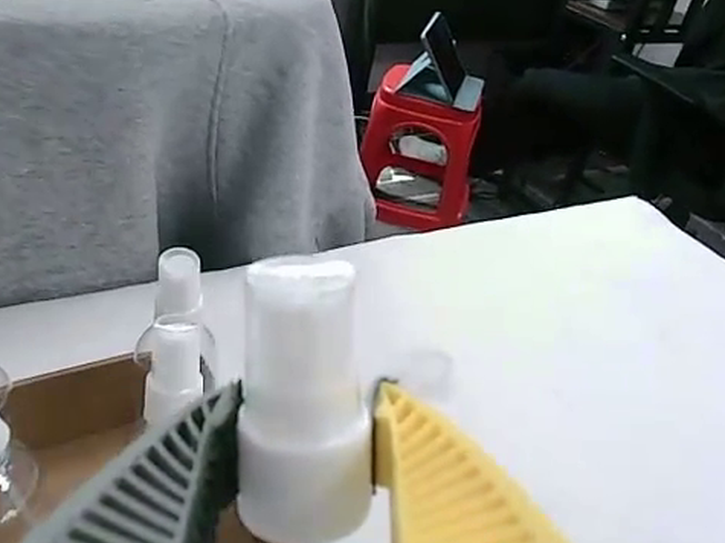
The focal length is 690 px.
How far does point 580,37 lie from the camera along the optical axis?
76.40 inches

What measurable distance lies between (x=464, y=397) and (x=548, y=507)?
0.083 m

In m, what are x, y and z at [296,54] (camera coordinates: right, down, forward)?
(-0.049, -0.161, 0.506)

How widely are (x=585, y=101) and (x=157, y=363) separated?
53.89 inches

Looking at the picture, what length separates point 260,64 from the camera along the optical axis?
0.490 m

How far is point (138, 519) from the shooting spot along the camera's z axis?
0.281 feet

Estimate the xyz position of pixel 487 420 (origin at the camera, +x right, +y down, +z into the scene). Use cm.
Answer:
(7.7, 9.2, 43.7)

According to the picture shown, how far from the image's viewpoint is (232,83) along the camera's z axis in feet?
1.587

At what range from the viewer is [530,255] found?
1.904 ft

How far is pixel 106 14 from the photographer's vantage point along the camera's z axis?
0.407m

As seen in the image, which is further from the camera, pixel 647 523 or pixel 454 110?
pixel 454 110

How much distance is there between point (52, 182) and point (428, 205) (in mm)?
1161

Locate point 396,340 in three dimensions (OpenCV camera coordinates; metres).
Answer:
(0.023, 0.048, 0.480)

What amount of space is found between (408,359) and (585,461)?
0.123 m

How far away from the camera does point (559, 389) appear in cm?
46.6

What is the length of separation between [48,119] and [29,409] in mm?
180

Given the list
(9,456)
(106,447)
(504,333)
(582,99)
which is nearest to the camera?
(9,456)

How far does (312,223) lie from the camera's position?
0.578m

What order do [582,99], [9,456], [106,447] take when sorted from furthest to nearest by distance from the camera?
[582,99] > [106,447] > [9,456]

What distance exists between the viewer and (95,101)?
426 millimetres

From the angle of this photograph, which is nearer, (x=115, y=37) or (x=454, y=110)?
(x=115, y=37)

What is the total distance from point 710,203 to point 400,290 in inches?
39.79

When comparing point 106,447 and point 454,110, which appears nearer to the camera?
point 106,447
